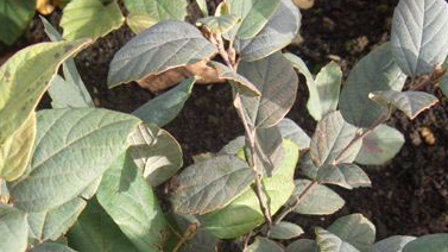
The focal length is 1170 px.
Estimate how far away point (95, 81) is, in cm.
80.9
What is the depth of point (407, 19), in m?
0.51
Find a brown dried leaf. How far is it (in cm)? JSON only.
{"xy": [180, 76], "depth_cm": 80.2}
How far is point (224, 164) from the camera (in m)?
0.55
